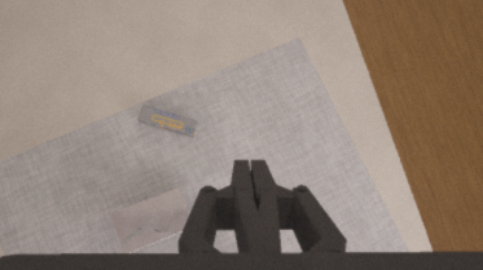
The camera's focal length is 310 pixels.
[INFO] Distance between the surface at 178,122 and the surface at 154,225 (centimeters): 10.8 cm
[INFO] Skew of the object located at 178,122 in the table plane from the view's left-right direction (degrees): 15°
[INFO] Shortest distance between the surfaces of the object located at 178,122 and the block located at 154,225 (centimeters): 5.3 cm
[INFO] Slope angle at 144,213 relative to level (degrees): 1°
